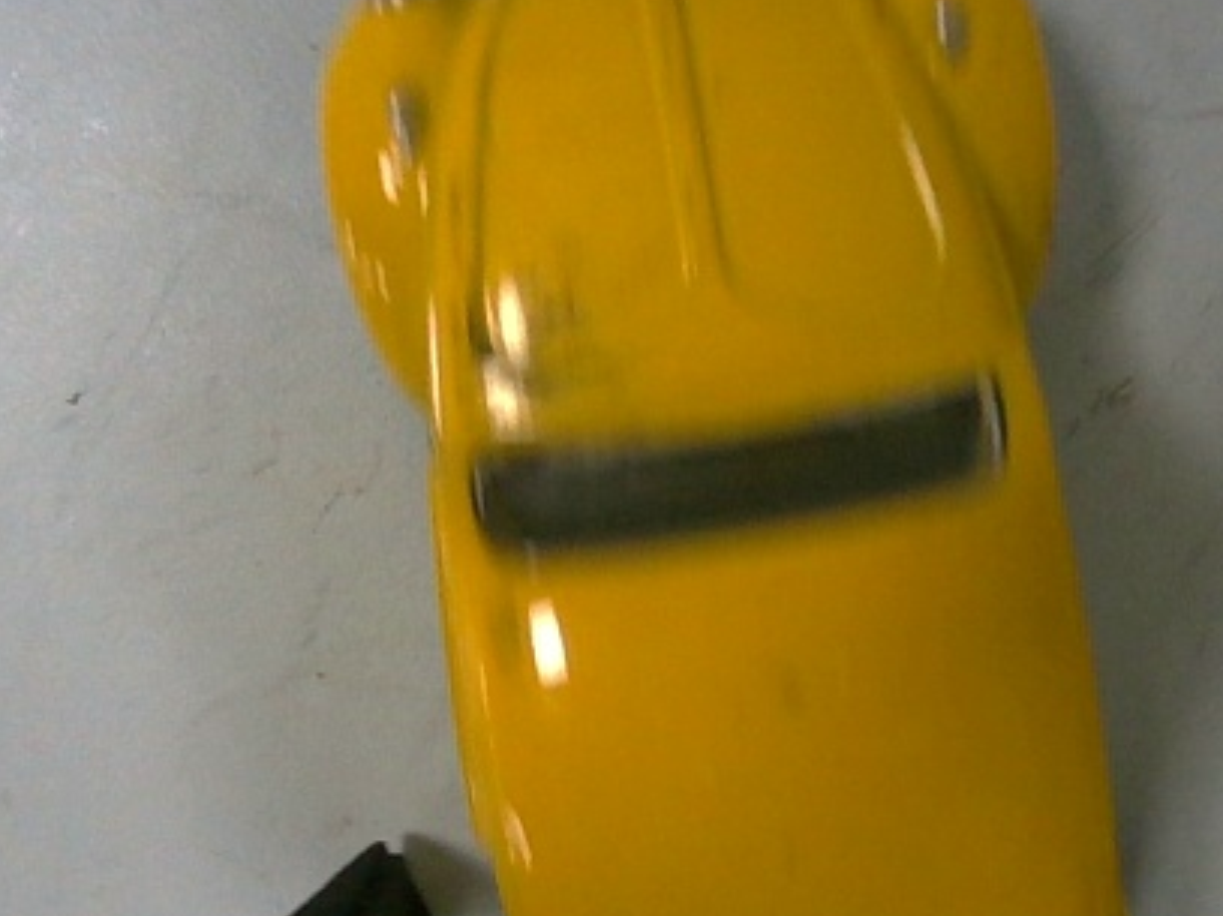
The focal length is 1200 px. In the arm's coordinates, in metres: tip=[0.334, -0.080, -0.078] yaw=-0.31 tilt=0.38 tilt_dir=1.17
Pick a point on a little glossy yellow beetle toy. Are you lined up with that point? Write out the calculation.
Little glossy yellow beetle toy: pixel (692, 184)
Going straight down, the gripper lands at: (810, 859)
Error right in the image ≈ -0.011 m
Error up in the image ≈ 0.050 m
Image right, in the arm's axes = (cos(yaw), sin(yaw)) = (cos(-0.31), sin(-0.31)) = (0.952, -0.305)
Image up, in the arm's axes = (-sin(yaw), cos(yaw)) = (0.305, 0.952)
Move = error right · image right + error up · image up = -0.011 · (0.952, -0.305) + 0.050 · (0.305, 0.952) = (0.005, 0.051) m
New position = tip + move = (0.334, -0.080) + (0.005, 0.051) = (0.339, -0.029) m
Length of the move = √(0.005² + 0.051²) = 0.051 m
Lined up (within 0.02 m)? 0.051 ≥ 0.02, so no
